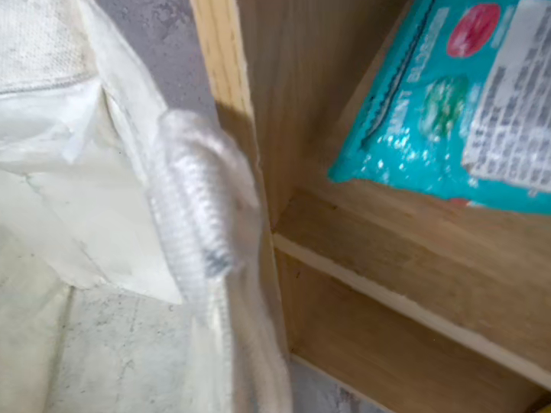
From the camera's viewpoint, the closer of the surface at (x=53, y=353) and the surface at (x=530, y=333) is the surface at (x=530, y=333).
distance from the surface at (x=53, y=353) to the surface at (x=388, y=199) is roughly 10.1 in
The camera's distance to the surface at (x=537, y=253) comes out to 6.6 in.
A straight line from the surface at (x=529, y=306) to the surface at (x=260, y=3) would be 4.5 in long.
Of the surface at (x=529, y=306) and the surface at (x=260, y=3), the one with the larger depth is the surface at (x=529, y=306).
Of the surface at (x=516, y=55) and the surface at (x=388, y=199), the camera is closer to the surface at (x=516, y=55).
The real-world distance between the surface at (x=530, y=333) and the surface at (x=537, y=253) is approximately 1.0 in.
